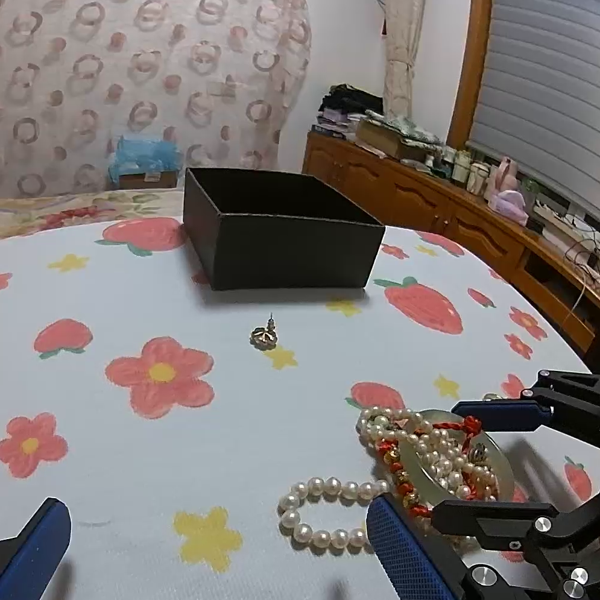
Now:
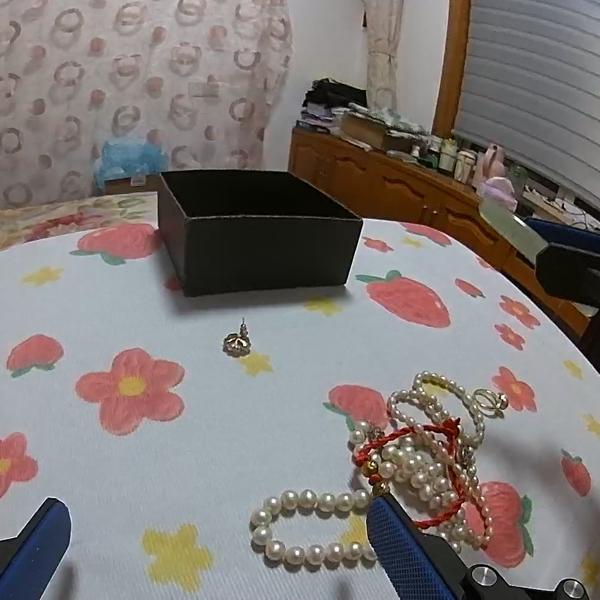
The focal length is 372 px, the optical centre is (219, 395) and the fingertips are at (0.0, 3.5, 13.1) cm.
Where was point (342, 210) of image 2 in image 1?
[365, 216]
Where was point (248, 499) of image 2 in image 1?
[276, 485]
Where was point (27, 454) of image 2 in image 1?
[56, 435]
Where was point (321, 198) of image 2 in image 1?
[346, 202]
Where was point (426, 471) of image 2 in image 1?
[442, 465]
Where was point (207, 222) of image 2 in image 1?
[238, 218]
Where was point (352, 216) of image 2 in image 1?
[375, 222]
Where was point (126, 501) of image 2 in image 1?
[158, 483]
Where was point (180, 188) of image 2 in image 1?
[209, 184]
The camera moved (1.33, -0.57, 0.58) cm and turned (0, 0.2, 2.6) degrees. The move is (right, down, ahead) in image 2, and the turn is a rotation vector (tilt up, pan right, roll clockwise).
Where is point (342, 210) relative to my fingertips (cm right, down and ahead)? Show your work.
In image 1: (365, 216)
Lens distortion: too large to triangulate
Depth by eye ≈ 24.7 cm
Right of the camera ≈ 9.3 cm
Down from the camera ≈ -14.1 cm
Offset = (right, down, depth) − fingertips = (9.3, -14.1, 24.7) − (0.0, 3.5, 13.1) = (9.3, -17.6, 11.6) cm
Would closing now pinch that exact spot? no
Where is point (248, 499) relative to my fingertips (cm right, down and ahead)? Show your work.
In image 1: (276, 485)
Lens distortion: small
Without the rotation = (276, 485) rotated by (0, -0.2, -2.6) degrees = (279, 482)
Shift in x = 279 − 248 = 31 px
Pixels from centre = 279 − 219 = 60 px
Depth = (focal length × move right − pixels from centre × move ahead) ÷ shift = (372 × 1.33 − 60 × 0.58) ÷ 31 = (494.76 − 34.8) ÷ 31 = 459.96 ÷ 31 = 14.8 cm
Right of the camera ≈ 1.2 cm
Down from the camera ≈ 4.3 cm
Offset = (right, down, depth) − fingertips = (1.2, 4.3, 14.8) − (0.0, 3.5, 13.1) = (1.2, 0.8, 1.7) cm
Would closing now pinch that exact spot? maybe
